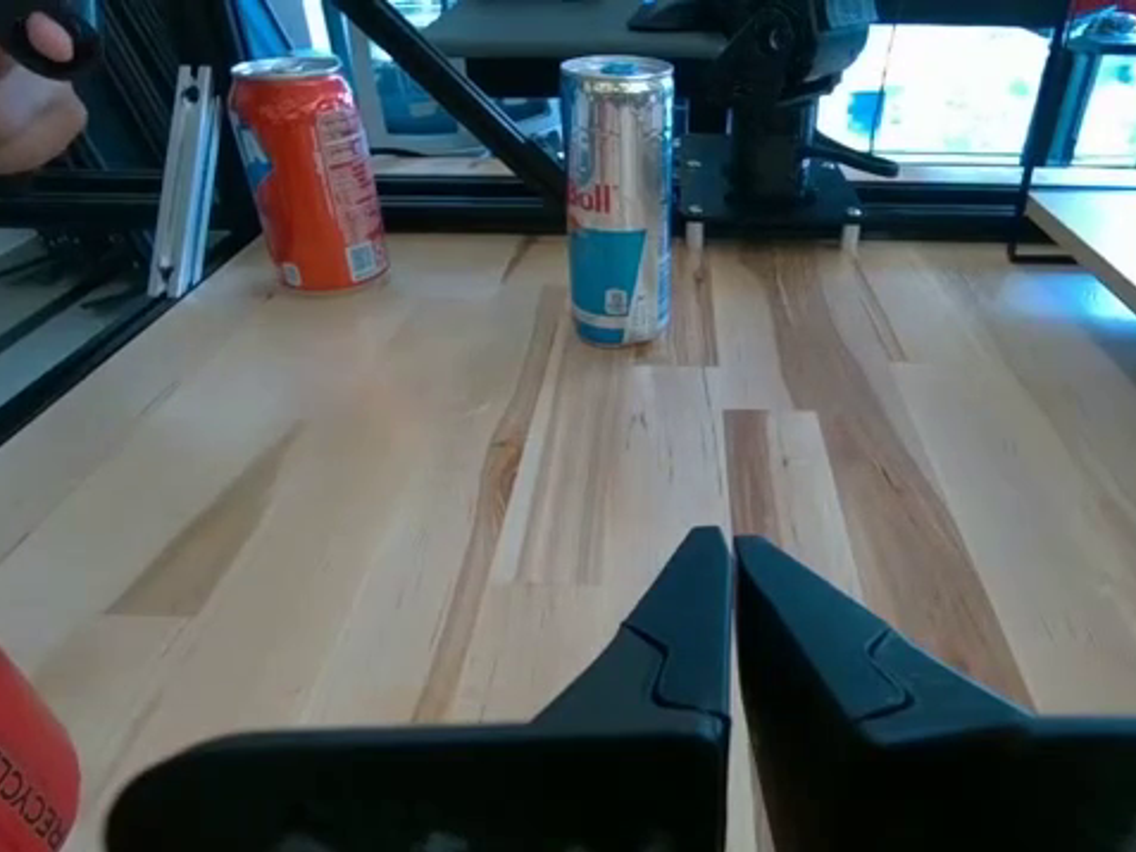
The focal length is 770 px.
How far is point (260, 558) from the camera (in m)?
0.280
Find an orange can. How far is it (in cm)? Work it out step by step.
Pixel: (306, 174)
Endpoints: (279, 57), (343, 288)
Size in pixels = √((343 - 279)² + (288 - 57)²) = 240 px
Physical size ≈ 12.4 cm
Distance from the camera = focal length × physical size / size in pixels = 770 × 12.4 / 240 = 39.8 cm
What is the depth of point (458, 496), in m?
0.310
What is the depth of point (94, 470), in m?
0.320
